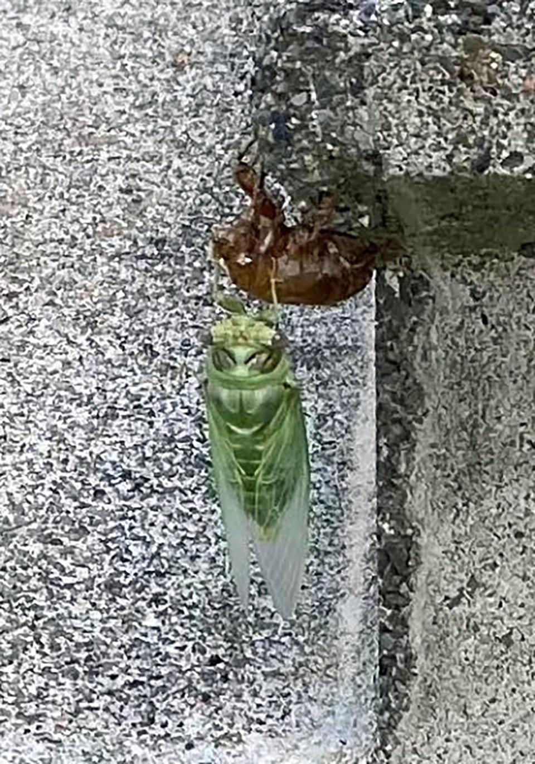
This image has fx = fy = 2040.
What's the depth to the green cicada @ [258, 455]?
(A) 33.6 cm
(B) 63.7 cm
(A) 33.6 cm
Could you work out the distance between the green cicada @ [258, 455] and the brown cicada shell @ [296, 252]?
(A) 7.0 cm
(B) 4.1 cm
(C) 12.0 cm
(B) 4.1 cm
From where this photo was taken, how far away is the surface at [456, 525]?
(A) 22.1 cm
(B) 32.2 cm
(B) 32.2 cm
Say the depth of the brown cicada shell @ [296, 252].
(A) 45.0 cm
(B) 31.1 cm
(B) 31.1 cm
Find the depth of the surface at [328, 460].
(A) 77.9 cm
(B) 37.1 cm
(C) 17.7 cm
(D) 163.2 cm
(B) 37.1 cm
